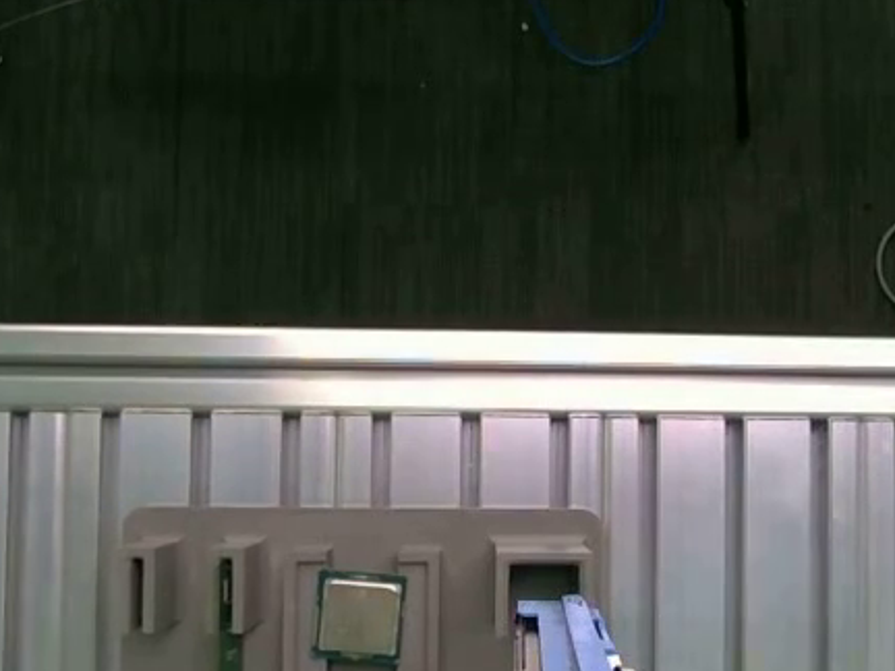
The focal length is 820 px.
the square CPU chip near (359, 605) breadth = 0.033 m
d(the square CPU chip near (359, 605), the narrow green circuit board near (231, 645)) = 0.054 m
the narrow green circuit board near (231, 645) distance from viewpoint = 0.335 m
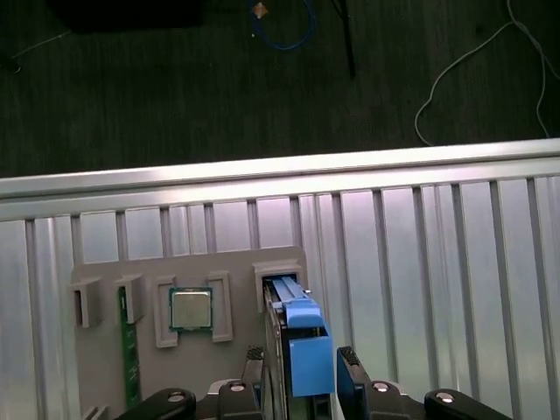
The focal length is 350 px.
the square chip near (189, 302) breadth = 0.035 m
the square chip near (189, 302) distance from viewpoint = 0.294 m
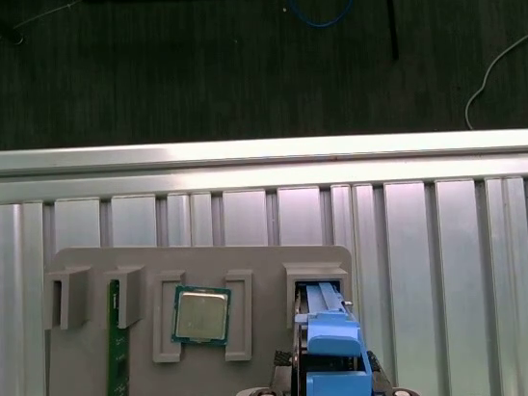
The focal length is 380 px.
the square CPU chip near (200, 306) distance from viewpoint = 0.251 m
